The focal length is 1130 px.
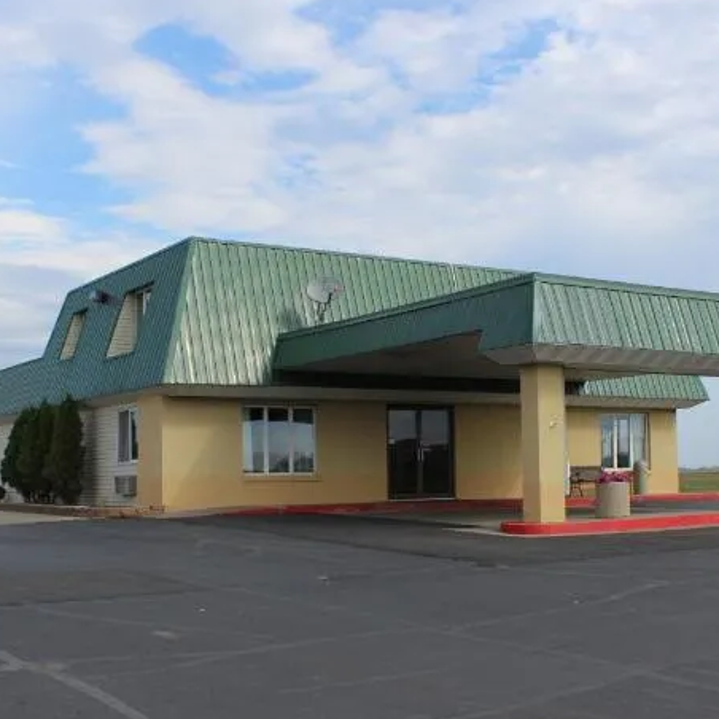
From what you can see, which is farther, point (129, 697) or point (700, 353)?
point (700, 353)

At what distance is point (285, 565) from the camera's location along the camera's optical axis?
14669 mm

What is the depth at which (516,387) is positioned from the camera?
28.7 meters

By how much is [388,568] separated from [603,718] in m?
7.66

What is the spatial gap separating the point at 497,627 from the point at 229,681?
2961 millimetres

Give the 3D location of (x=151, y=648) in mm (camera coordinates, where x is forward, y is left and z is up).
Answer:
(8911, 1631, -2270)

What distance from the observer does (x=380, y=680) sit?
25.3 ft

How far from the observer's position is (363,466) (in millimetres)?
27684

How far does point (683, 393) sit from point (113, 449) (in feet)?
53.9

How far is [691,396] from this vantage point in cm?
3318

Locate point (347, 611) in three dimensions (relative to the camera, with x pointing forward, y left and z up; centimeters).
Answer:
(1071, 11, -240)

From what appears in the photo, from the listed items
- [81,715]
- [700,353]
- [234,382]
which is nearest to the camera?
[81,715]

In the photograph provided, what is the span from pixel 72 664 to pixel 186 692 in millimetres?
1300

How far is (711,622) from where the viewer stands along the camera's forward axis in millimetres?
9887

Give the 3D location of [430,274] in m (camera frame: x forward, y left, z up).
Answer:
(29.03, -1.81, 2.18)

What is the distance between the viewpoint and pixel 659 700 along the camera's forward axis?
7.05m

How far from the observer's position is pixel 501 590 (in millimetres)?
12050

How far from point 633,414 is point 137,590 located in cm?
2369

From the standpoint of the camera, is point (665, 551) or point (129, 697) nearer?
point (129, 697)

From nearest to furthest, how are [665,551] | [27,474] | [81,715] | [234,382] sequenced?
[81,715], [665,551], [234,382], [27,474]

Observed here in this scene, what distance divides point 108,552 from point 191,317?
9272 millimetres

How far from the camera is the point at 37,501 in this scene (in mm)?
30918

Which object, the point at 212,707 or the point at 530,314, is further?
the point at 530,314
